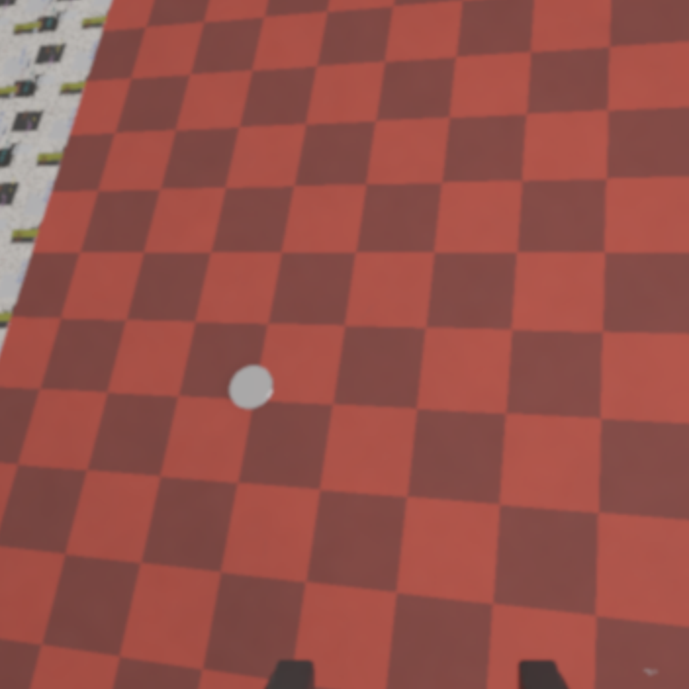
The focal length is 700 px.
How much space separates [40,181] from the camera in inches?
71.07

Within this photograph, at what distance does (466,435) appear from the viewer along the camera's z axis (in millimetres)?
302

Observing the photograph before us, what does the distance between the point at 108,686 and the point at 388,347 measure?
191 millimetres

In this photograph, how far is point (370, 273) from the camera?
346 mm

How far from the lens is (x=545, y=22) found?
1.231 ft

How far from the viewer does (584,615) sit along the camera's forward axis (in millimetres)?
262

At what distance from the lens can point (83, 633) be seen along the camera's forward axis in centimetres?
31.7

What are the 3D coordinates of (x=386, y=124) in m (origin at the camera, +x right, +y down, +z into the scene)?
(0.023, -0.116, 0.378)

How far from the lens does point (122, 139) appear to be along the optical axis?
426 mm

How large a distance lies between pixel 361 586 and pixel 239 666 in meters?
0.060

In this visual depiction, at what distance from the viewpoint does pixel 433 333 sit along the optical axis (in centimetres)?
32.5

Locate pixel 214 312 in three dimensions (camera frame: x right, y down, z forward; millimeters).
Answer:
(-65, -16, 363)

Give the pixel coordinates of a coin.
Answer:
[251,388]
